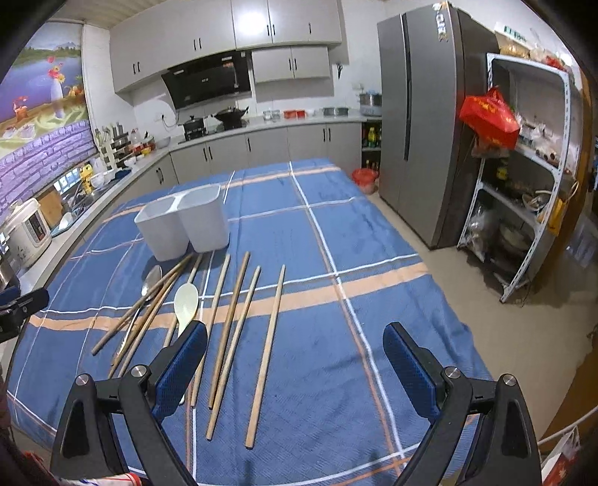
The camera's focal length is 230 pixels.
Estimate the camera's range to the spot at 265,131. 1944 millimeters
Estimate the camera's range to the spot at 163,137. 2149 millimeters
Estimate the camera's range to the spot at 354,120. 1980 millimeters
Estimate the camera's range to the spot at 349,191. 501 millimeters
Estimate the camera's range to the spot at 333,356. 216 millimeters
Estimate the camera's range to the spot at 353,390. 185 millimeters
